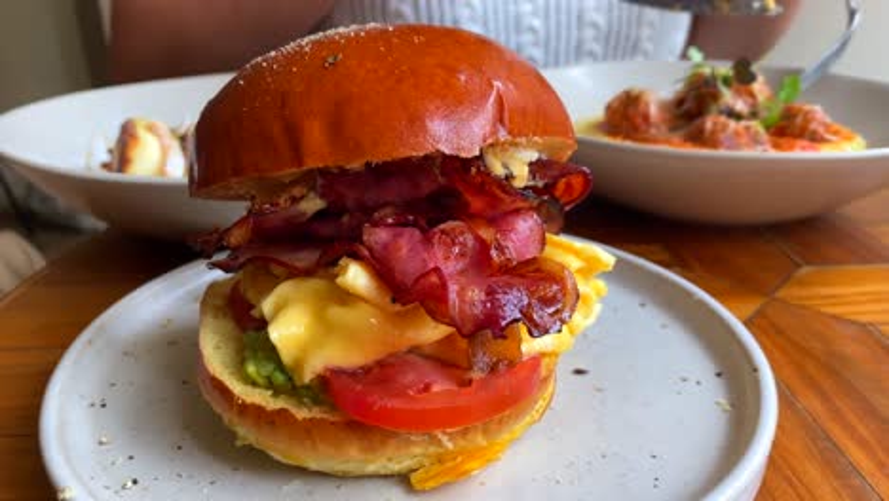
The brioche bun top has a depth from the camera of 37.9 cm.
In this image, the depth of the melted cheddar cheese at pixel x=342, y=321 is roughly 38.7 cm.
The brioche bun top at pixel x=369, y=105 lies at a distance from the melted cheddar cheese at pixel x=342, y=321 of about 6.2 cm.
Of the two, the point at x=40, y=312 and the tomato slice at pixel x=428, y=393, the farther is the point at x=40, y=312.
